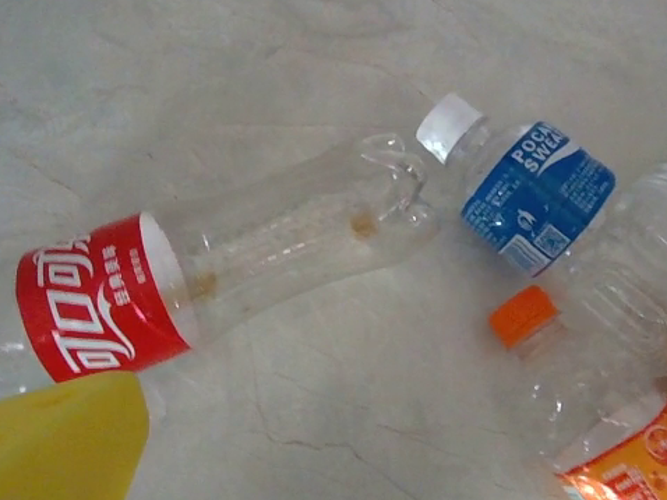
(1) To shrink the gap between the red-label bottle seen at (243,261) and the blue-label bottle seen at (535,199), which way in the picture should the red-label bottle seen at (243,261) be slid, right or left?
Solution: right
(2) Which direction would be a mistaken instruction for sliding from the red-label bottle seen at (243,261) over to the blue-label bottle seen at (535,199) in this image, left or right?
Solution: left
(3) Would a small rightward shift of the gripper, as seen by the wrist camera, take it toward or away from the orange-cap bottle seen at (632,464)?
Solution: toward
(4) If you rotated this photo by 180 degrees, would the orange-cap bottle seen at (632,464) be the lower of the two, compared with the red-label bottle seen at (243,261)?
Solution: no
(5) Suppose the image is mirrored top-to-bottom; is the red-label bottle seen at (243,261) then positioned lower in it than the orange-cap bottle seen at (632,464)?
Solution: yes
